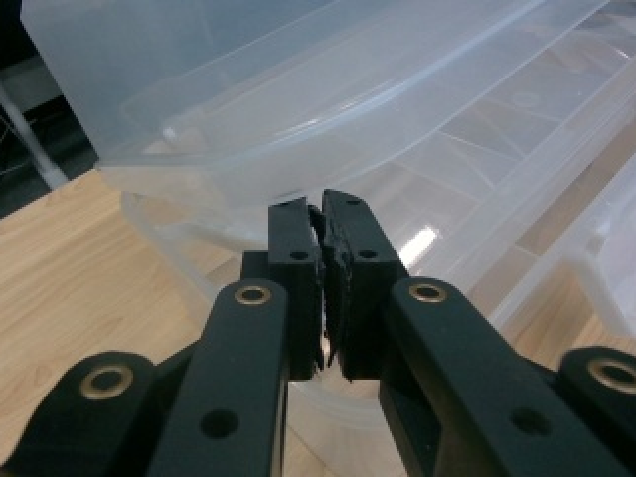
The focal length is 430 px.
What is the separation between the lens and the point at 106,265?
0.323 metres

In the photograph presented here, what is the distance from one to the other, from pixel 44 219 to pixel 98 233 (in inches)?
2.42

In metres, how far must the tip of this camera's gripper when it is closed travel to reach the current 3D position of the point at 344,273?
0.025

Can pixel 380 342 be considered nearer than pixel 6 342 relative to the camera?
Yes

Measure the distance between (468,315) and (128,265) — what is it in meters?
0.302

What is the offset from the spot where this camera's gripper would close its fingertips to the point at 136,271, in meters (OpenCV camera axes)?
(-0.139, 0.023, 0.205)

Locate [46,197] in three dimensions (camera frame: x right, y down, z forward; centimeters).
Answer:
(-25.6, -3.8, 38.6)

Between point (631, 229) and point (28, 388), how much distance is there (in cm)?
34.6

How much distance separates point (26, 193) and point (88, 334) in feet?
4.839

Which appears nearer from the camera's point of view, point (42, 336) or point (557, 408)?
point (557, 408)

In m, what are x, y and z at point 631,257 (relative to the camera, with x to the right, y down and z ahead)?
(0.149, 0.009, 0.217)

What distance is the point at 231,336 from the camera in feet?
0.217

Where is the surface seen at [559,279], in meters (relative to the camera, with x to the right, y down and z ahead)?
(0.154, 0.026, 0.289)

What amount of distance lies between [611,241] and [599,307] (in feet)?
0.098

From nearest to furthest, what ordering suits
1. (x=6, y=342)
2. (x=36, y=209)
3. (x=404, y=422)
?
(x=404, y=422) < (x=6, y=342) < (x=36, y=209)

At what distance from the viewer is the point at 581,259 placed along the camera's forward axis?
0.635ft

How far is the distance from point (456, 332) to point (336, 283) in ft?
0.099

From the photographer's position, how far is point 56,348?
0.273 m

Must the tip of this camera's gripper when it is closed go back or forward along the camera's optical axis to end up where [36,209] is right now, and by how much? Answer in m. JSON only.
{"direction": "forward", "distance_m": 0.262}

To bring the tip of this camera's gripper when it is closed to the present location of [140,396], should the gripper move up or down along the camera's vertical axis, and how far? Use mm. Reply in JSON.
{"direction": "down", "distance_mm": 19}

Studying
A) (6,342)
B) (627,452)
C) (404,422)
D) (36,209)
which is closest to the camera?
(627,452)

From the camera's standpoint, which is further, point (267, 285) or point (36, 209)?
point (36, 209)

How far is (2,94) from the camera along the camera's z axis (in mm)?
1262

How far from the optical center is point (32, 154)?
1.419 m

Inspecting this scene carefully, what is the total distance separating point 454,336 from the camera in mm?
67

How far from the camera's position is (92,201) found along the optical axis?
377mm

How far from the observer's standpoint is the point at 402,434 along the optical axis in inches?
2.96
